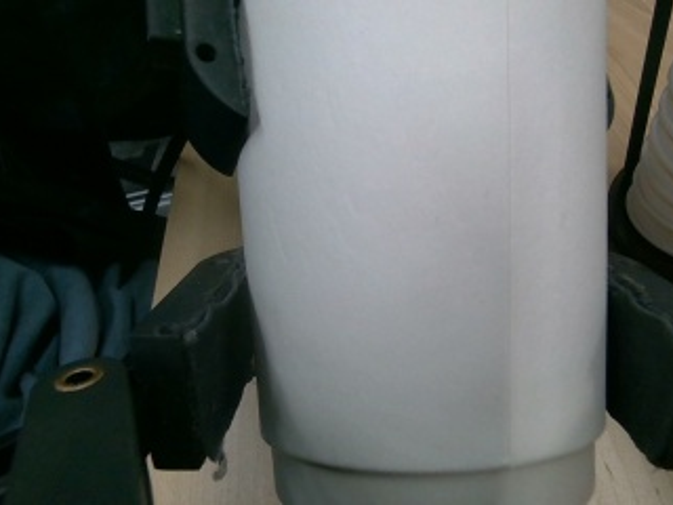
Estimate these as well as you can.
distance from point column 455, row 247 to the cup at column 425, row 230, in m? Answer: 0.005 m.
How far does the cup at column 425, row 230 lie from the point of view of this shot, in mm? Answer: 64 mm.
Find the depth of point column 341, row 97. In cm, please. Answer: 6.6 cm.
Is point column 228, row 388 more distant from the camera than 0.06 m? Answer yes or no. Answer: Yes.
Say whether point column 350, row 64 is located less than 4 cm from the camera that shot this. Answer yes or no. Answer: No.
